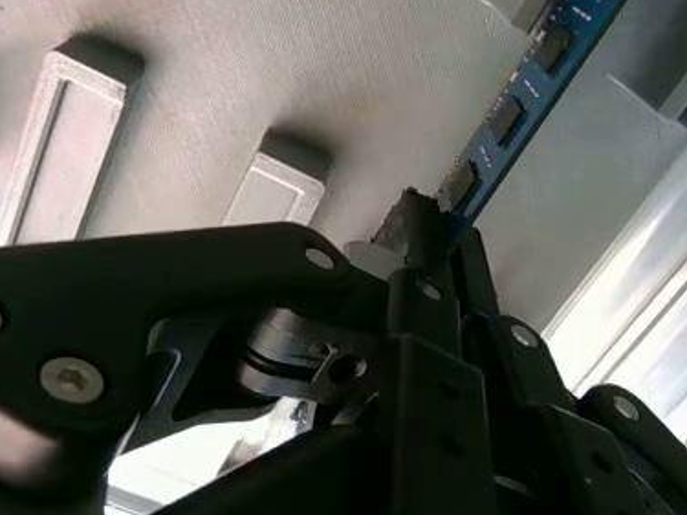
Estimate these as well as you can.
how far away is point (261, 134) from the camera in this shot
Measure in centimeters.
17.3

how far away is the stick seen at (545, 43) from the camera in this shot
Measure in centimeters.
14.5

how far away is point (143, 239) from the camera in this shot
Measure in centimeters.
10.3

